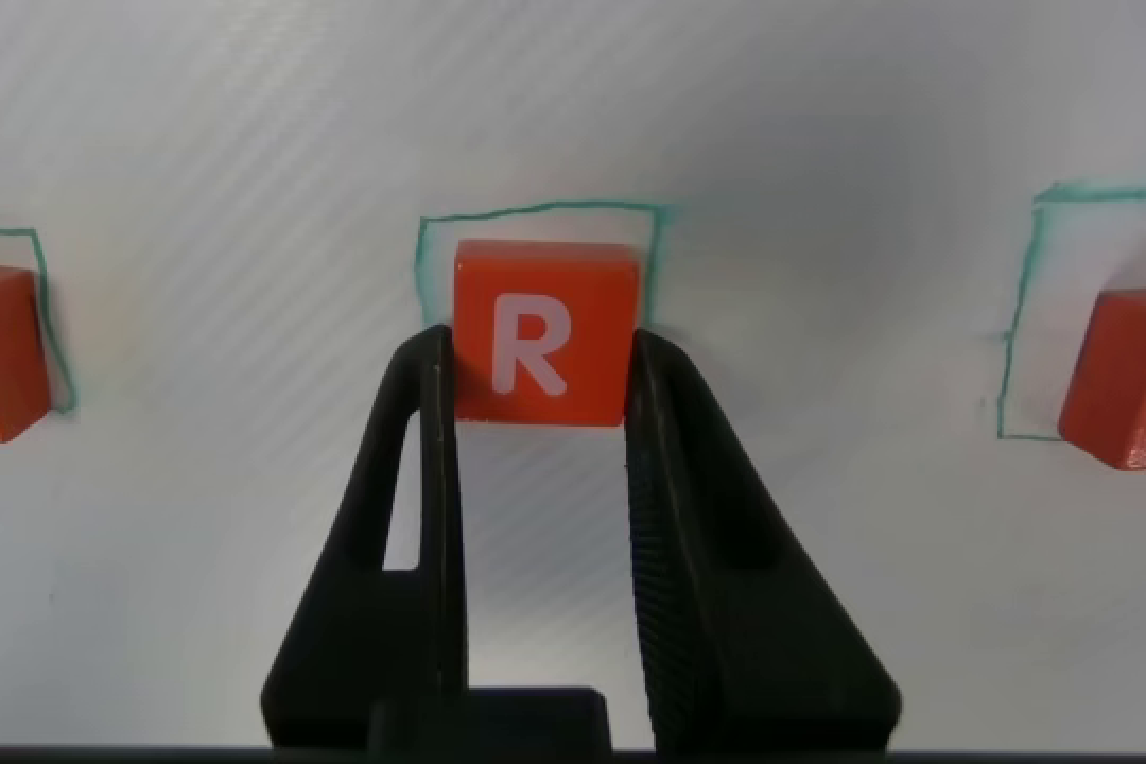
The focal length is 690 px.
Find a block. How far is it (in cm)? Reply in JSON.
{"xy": [1121, 378], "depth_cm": 11.9}
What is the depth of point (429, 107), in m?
0.11
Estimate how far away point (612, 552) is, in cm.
14.7
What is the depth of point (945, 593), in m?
0.15
